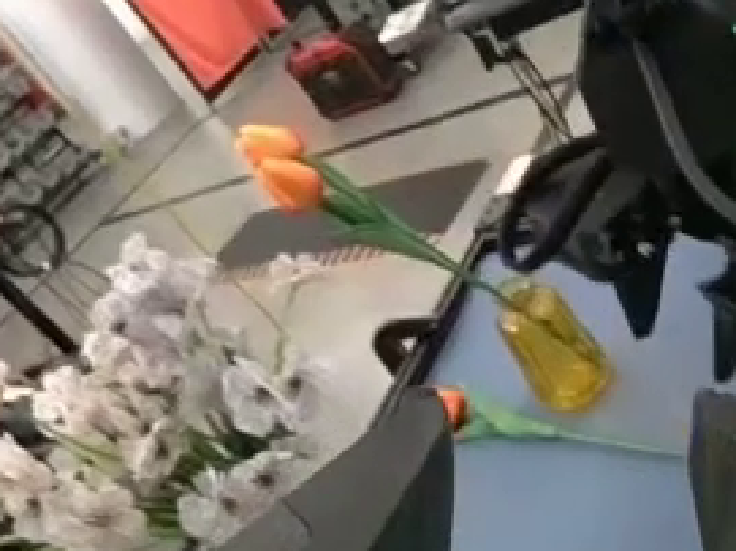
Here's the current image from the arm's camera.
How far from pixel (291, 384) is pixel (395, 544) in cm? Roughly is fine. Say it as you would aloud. thirty-four centimetres
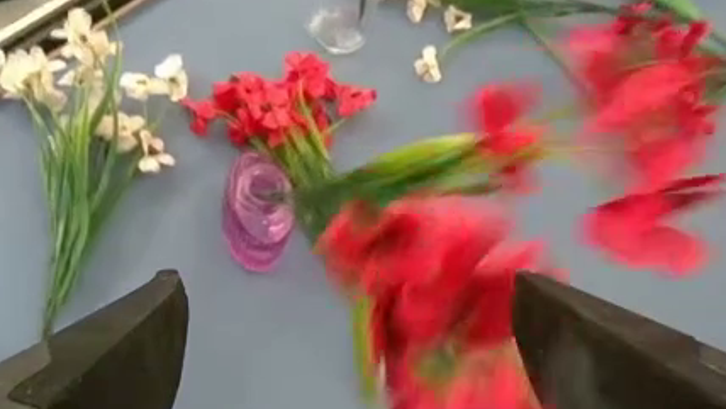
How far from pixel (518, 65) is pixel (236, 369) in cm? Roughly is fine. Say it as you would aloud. thirty-nine centimetres
